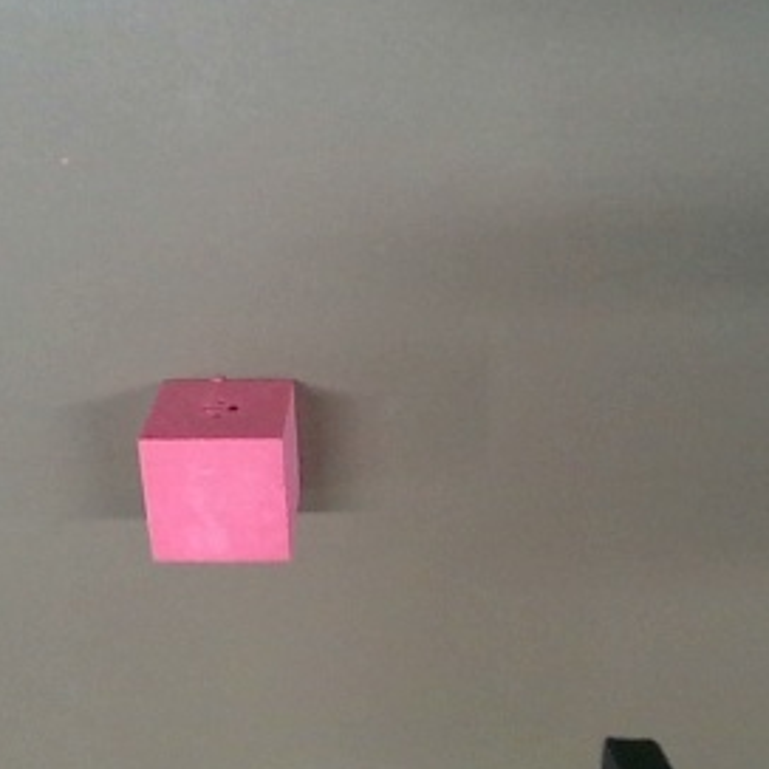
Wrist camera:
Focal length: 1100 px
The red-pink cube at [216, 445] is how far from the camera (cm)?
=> 44.9 cm.
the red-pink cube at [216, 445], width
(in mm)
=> 65 mm.
